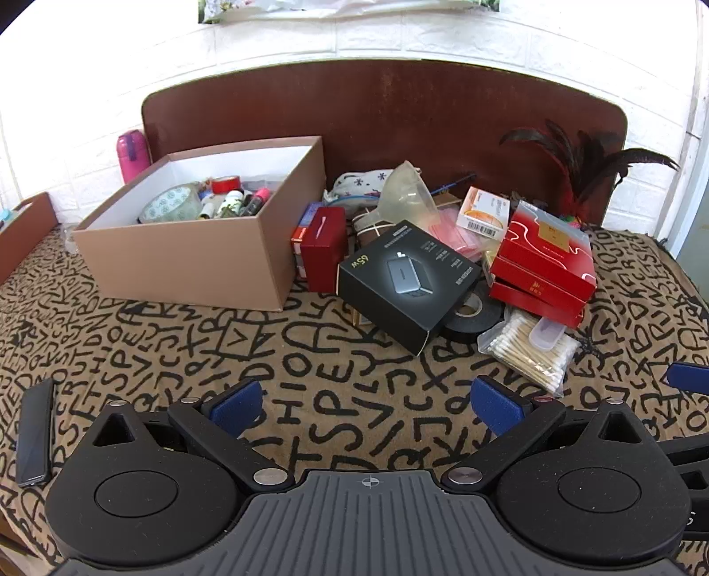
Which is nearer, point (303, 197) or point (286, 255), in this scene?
point (286, 255)

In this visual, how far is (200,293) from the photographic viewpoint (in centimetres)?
35.1

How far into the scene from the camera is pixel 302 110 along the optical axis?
1.465 ft

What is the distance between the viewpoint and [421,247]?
12.65 inches

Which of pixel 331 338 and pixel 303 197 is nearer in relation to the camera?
pixel 331 338

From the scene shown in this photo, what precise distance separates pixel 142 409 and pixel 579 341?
0.464 meters

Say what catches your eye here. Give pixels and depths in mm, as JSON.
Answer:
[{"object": "cardboard container", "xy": [186, 262], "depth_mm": 319}, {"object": "lettered cloth", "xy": [275, 381], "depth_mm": 294}, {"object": "black charger box", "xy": [408, 284], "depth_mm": 290}]

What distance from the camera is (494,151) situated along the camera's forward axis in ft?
1.507

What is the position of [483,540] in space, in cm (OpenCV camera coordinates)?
(1.9, 3.9, 4.1)

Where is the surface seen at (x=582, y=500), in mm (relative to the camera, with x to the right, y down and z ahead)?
(41, 38, 45)

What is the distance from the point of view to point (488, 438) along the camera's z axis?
9.65 inches

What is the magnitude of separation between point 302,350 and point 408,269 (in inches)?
5.05

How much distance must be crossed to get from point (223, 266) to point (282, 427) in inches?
6.75

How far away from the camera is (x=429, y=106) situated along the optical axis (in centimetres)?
42.6

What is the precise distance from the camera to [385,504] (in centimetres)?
5.3

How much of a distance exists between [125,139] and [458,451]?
0.694 m

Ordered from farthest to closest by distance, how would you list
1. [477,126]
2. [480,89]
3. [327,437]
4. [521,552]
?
[477,126] > [480,89] > [327,437] > [521,552]

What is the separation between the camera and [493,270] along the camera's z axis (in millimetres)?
301
